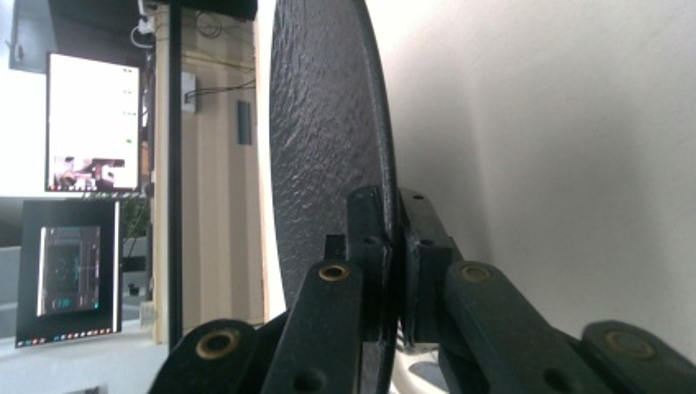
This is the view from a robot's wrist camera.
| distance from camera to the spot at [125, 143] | 1.676 m |
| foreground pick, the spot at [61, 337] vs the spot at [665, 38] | The spot at [665, 38] |
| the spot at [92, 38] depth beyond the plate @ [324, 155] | 1.646 m |
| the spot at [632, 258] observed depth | 0.145 m |
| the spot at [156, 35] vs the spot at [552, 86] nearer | The spot at [552, 86] |
